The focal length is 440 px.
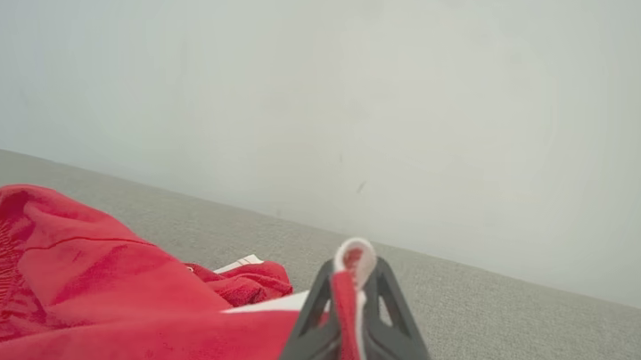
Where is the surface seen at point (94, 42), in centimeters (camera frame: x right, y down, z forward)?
(-32.9, -19.7, 72.6)

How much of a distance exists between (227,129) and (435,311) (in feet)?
1.461

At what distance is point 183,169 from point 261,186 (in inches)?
5.28

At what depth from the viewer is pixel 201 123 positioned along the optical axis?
692 mm

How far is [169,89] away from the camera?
2.288 feet

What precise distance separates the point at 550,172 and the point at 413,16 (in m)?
0.247

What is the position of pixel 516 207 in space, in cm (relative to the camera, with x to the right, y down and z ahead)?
(25.3, 3.3, 54.7)

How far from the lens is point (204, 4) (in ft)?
2.104

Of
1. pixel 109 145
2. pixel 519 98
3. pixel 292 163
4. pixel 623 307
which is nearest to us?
pixel 623 307

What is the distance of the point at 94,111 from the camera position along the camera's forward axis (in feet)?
2.491

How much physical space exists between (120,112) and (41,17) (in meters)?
0.178

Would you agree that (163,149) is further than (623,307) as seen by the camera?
Yes

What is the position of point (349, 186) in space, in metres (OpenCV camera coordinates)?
(0.041, 0.010, 0.630)

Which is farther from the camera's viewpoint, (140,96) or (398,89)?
(140,96)

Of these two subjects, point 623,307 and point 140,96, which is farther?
point 140,96

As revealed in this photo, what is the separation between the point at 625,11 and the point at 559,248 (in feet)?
0.902

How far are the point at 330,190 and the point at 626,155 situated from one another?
377 mm

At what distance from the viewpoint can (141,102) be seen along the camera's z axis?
0.722 meters

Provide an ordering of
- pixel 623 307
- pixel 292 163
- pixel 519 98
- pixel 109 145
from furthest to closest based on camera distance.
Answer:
1. pixel 109 145
2. pixel 292 163
3. pixel 519 98
4. pixel 623 307

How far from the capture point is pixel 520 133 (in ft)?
1.725

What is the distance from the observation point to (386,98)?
1.902 ft

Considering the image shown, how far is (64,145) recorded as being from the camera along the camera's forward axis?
79.9 cm

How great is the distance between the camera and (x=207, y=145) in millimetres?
697
